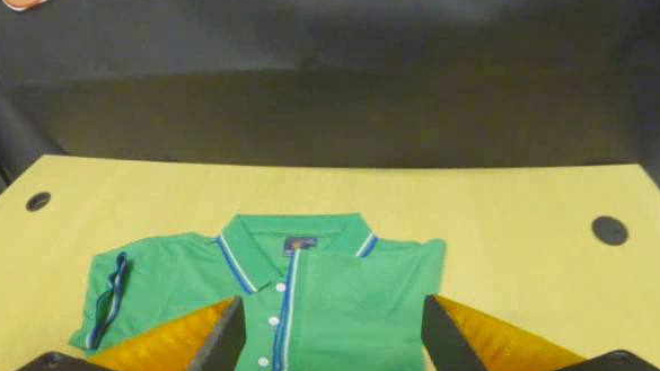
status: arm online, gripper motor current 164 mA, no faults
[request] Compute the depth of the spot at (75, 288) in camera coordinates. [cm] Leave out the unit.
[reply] 33.4
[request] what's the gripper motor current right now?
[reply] 164 mA
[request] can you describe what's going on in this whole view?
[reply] a green polo shirt with white and blue trim is lying on a light wood-coloured table, with one side folded over. two gripper fingers with orange-yellow parts reach in from the bottom, and there's a dark backdrop behind the table. two round dark spots sit near the left and right sides of the tabletop.
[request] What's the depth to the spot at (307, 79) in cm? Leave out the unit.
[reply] 38.0
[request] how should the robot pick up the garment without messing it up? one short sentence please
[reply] grip the fabric gently and lift it slowly so it doesn't bunch up or snag on the buttons.
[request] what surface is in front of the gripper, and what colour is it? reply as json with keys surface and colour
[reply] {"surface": "table", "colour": "light yellow wood"}
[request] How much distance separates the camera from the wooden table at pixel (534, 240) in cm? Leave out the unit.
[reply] 36.2
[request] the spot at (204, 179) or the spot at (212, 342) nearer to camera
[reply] spot at (212, 342)
